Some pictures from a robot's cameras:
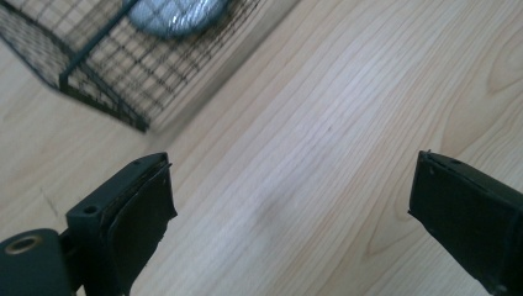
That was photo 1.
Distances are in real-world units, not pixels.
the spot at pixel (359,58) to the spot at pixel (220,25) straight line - 4.4 in.
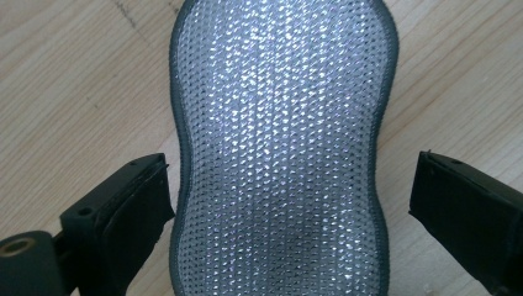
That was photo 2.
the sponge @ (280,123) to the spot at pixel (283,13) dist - 1.6 in.
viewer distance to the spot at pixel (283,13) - 4.0 in.
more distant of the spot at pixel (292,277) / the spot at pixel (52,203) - The spot at pixel (52,203).
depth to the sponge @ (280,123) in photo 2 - 4.0 in.
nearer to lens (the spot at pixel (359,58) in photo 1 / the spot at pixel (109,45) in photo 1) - The spot at pixel (359,58) in photo 1.
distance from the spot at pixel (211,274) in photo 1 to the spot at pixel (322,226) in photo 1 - 3.1 in.
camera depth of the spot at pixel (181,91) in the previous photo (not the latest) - 8.2 in.
